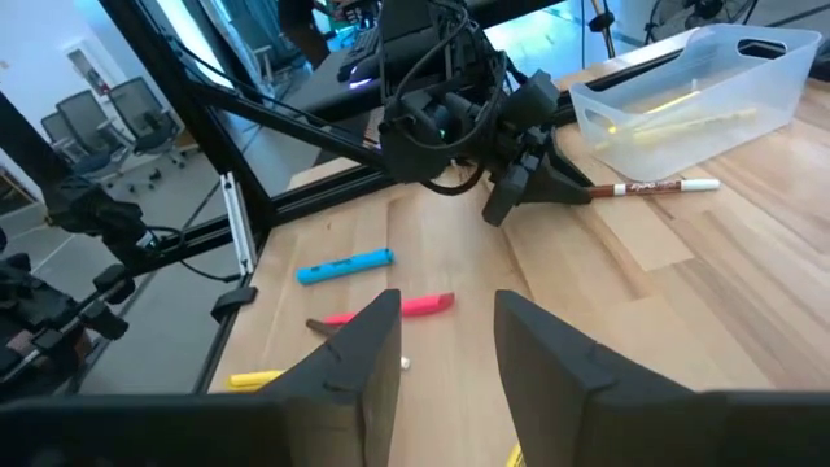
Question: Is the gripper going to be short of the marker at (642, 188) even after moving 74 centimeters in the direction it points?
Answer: no

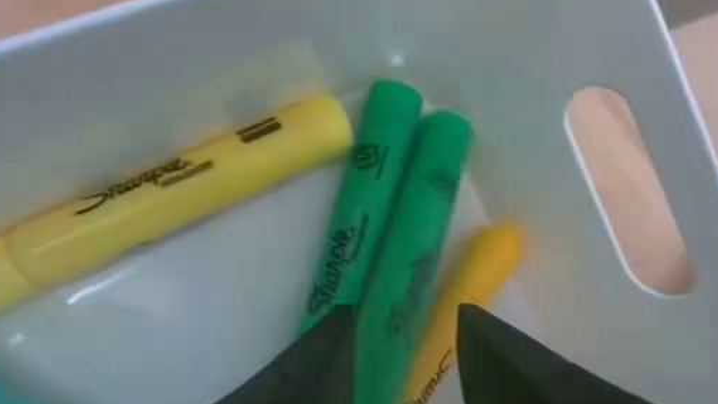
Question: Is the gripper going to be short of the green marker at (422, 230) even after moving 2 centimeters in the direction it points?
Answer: yes

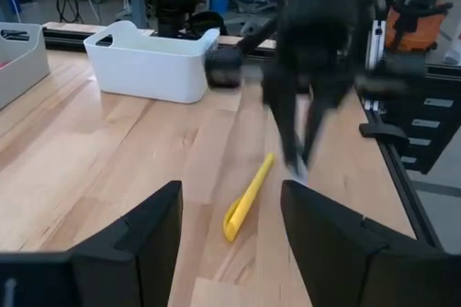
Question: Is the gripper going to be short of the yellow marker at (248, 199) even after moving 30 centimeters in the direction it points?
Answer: no

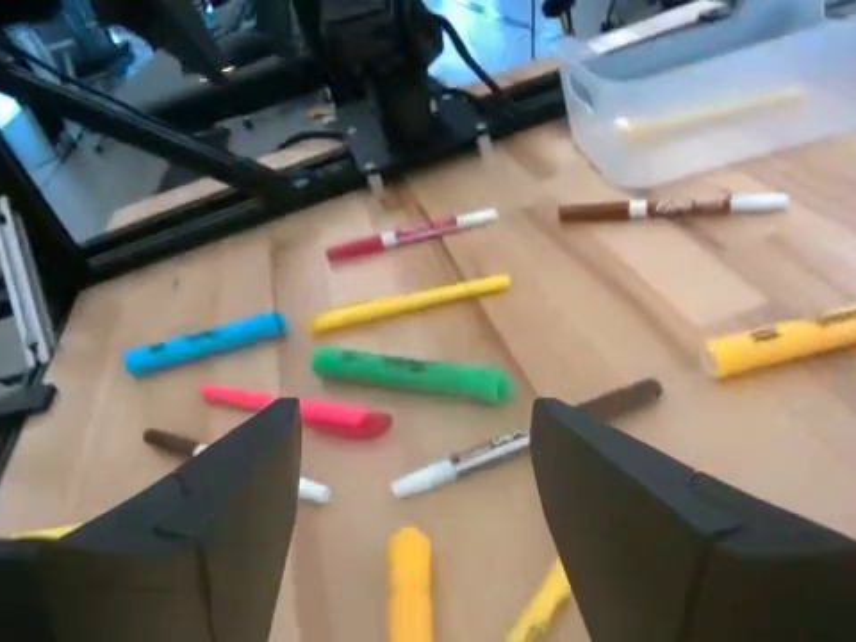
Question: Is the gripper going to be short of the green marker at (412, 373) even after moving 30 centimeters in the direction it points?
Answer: no

